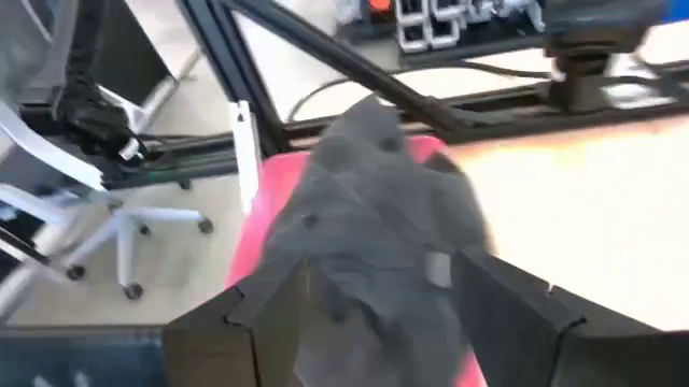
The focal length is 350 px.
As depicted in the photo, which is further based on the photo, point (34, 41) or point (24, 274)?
point (24, 274)

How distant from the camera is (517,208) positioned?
33.5cm

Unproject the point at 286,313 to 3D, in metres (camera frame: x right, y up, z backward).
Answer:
(-0.014, -0.027, -0.079)

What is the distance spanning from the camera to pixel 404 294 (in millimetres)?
170

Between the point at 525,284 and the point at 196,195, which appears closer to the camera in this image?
the point at 525,284

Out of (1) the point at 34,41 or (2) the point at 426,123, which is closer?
(2) the point at 426,123

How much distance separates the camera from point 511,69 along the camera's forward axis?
45.8cm

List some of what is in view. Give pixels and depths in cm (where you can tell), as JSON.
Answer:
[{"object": "hat", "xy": [366, 184], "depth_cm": 17.0}, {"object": "tray", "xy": [264, 232]}]

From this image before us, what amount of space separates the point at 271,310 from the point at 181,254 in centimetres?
165.5

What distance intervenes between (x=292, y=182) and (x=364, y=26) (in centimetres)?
233.9

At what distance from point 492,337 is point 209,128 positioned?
235.1 cm

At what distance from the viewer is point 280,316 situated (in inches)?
2.93

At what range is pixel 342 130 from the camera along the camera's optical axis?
0.615ft

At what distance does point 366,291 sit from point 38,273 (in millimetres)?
2136

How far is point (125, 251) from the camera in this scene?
4.966 ft

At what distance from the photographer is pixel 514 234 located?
317mm

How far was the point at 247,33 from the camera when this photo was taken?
0.34m

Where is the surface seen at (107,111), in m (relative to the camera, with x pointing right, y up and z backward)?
(-0.295, 0.104, -0.425)
